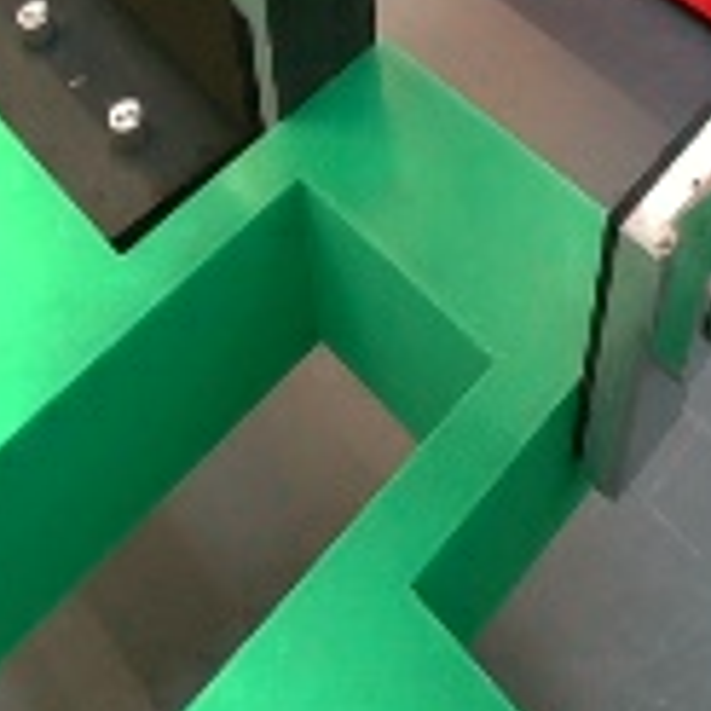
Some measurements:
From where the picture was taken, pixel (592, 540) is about 7.6 inches away.
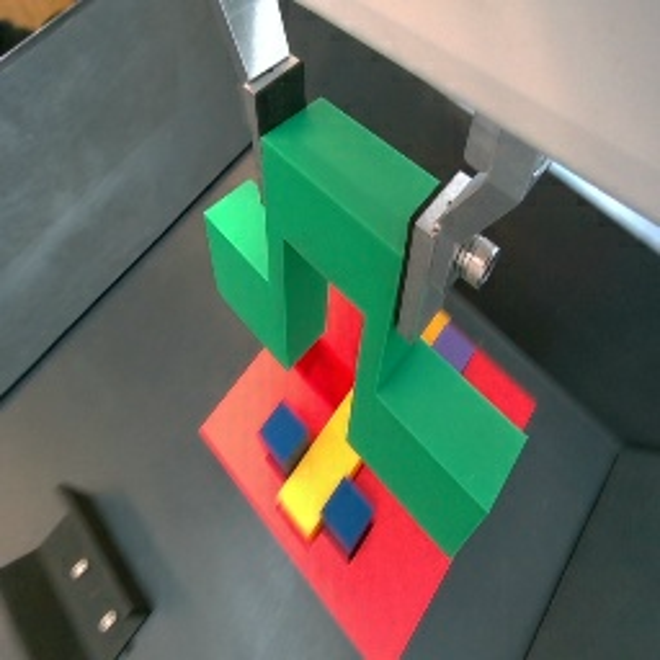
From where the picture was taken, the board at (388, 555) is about 13.5 inches away.
